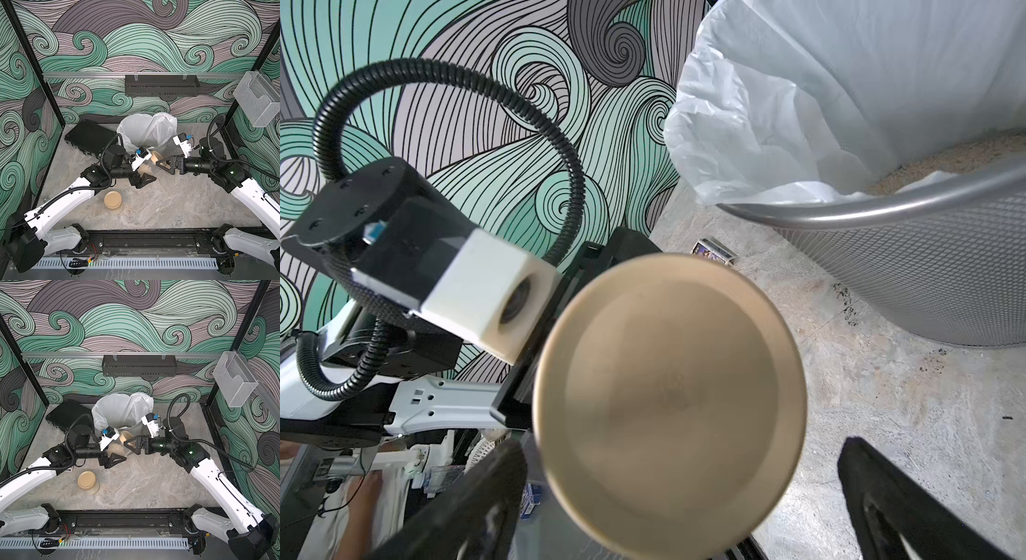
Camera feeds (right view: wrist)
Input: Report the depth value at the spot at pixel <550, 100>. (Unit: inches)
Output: Around 24.9in.
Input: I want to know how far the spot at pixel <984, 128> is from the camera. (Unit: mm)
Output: Around 287mm.
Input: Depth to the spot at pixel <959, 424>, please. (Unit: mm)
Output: Around 256mm.
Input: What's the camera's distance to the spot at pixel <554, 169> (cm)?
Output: Around 68.2cm.
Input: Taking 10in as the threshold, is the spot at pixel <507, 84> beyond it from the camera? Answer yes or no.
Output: Yes.
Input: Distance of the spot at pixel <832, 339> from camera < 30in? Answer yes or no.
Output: Yes.
